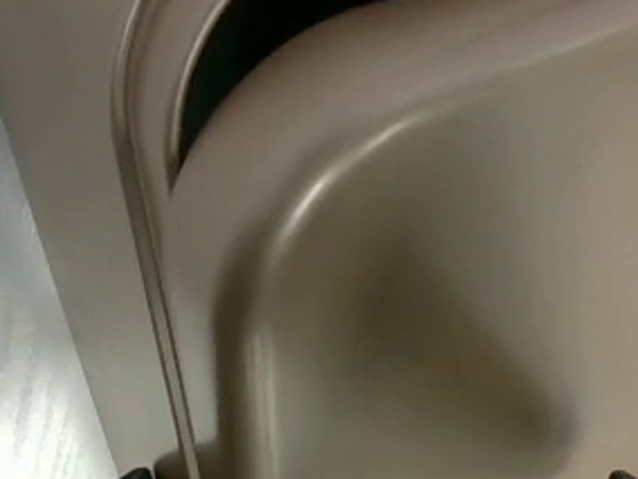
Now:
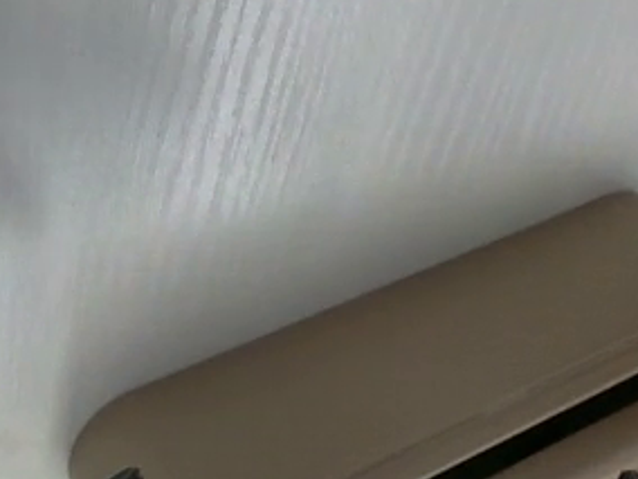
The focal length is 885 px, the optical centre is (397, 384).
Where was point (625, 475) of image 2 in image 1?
on the gripper
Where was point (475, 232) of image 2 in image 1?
out of view
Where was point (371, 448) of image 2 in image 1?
out of view
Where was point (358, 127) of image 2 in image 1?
out of view
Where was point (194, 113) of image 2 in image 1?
out of view
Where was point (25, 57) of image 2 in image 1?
out of view
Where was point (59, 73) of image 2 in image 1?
out of view
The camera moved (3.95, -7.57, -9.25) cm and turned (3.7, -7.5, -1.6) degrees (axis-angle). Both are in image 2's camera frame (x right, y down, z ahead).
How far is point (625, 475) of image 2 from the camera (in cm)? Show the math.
Match in image 1: it moves with the camera, so can't triangulate
Depth ~ 14.3 cm
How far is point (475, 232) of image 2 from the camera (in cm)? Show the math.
Match in image 1: out of view, so can't triangulate
Depth ~ 23.4 cm
